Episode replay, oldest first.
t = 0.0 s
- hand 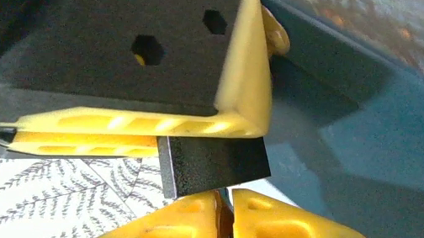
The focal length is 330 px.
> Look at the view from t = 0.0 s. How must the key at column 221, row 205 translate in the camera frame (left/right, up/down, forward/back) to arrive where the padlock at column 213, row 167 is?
Left 2 millimetres / up 10 millimetres / back 0 millimetres
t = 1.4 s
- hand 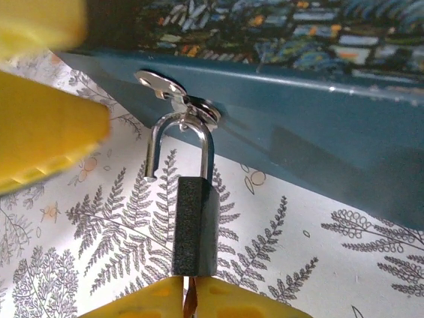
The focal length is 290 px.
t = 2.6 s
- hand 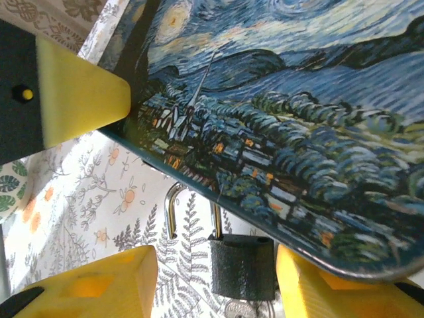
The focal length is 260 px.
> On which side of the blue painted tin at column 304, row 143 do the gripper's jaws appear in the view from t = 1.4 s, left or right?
Left
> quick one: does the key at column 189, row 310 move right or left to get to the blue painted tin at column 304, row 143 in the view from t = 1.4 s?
Right
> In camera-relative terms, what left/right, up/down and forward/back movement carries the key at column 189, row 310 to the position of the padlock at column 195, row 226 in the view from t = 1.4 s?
Right 2 millimetres / up 24 millimetres / forward 1 millimetre
